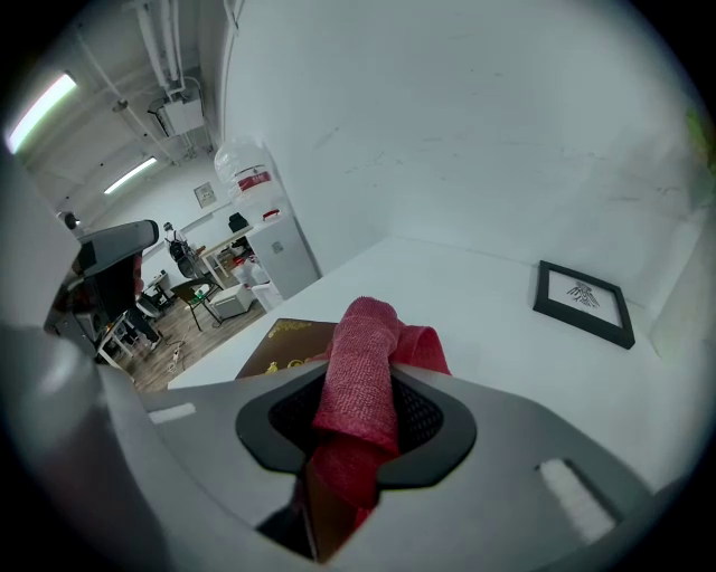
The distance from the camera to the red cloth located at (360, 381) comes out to 72 millimetres.
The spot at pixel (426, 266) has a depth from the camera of 285 millimetres.
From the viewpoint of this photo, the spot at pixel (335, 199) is 524 millimetres away.
